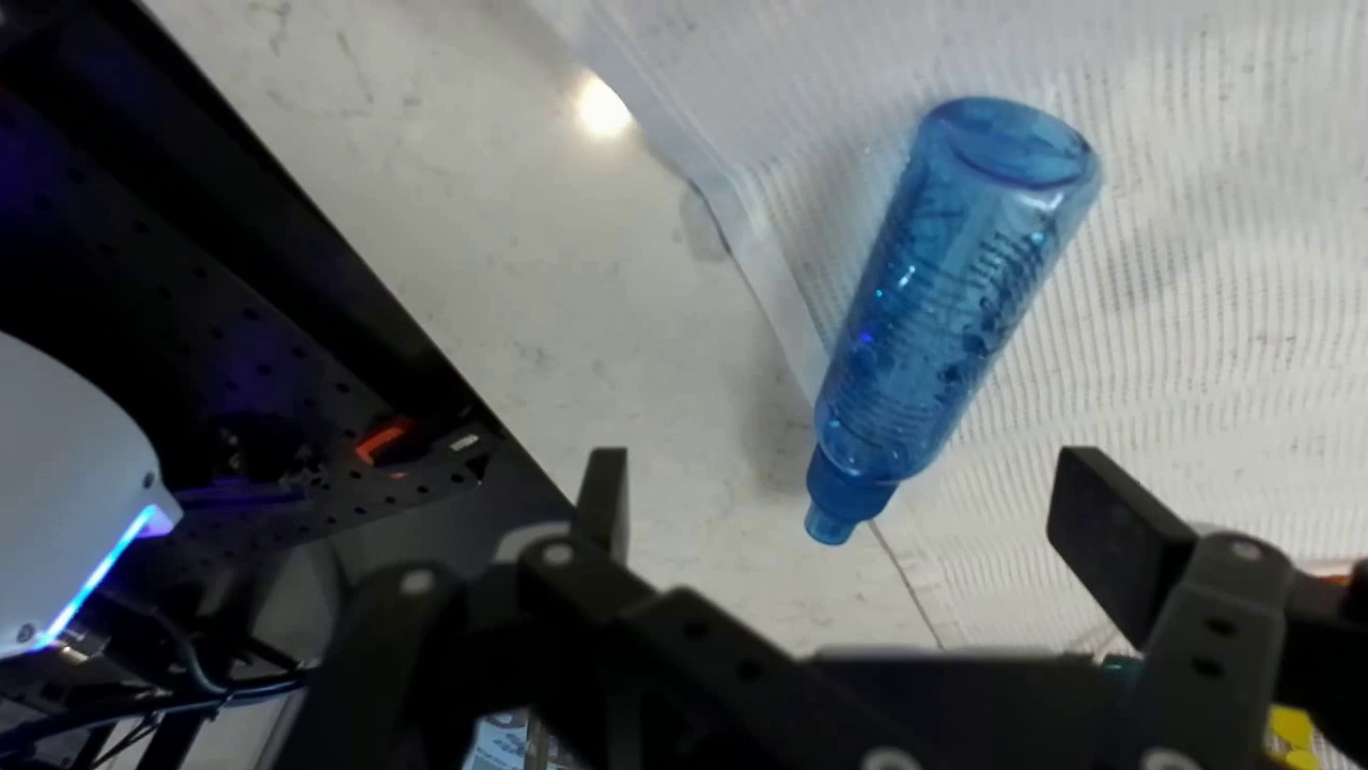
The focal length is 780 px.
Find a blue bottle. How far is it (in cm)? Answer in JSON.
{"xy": [995, 194], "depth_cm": 13.6}
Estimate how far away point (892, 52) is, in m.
0.14
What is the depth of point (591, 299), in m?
0.19
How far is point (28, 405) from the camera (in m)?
0.32
